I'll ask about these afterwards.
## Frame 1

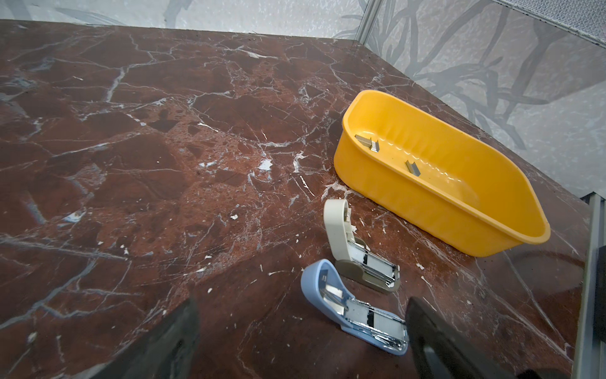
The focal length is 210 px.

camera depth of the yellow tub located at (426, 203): 227 millimetres
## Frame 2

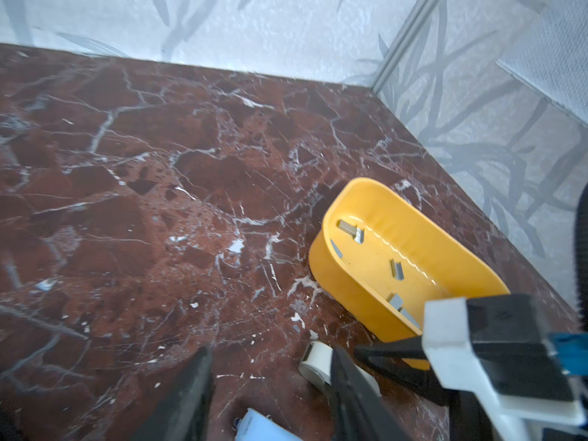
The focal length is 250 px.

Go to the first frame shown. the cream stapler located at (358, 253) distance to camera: 198 millimetres
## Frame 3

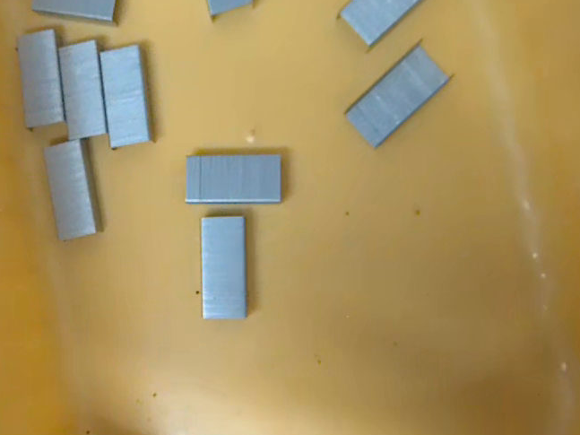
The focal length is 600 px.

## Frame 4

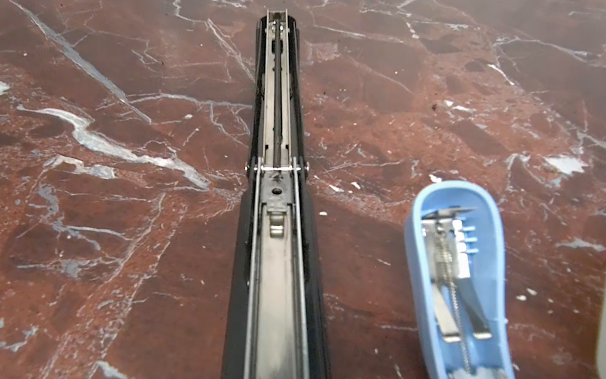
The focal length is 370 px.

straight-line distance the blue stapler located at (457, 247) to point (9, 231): 175 millimetres
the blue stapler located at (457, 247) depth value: 125 millimetres
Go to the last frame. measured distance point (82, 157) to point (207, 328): 111 millimetres
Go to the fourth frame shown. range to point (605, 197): 202 millimetres
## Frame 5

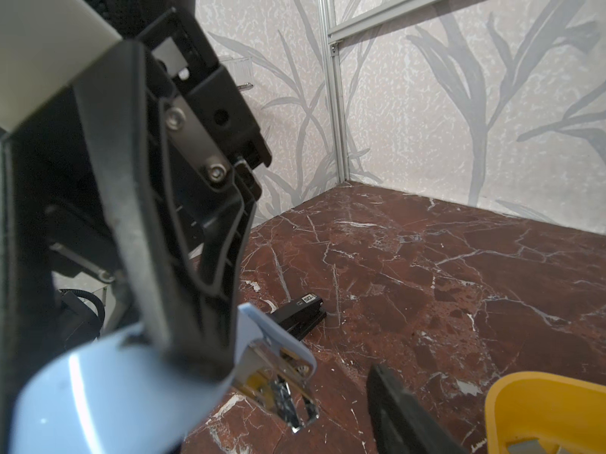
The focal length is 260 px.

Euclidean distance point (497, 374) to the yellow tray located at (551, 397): 70 millimetres
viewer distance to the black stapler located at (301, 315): 368 millimetres
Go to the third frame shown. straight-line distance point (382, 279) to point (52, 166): 101 millimetres
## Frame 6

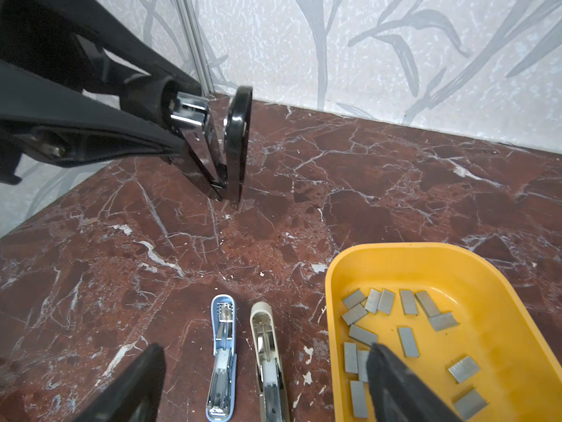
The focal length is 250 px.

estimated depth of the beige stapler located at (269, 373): 253 millimetres
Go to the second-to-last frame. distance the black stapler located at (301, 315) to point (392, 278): 177 millimetres
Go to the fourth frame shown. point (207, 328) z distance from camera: 128 millimetres
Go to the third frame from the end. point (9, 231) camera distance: 146 millimetres
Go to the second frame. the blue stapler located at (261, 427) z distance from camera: 181 millimetres
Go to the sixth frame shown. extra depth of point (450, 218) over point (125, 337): 76 millimetres
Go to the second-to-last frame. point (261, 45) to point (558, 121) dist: 625 millimetres
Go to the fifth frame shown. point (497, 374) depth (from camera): 302 millimetres
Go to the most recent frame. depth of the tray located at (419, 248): 282 millimetres
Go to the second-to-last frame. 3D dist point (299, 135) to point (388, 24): 322 millimetres
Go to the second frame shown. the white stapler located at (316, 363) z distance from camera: 227 millimetres
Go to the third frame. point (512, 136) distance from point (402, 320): 55 millimetres
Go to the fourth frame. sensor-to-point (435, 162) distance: 206 millimetres
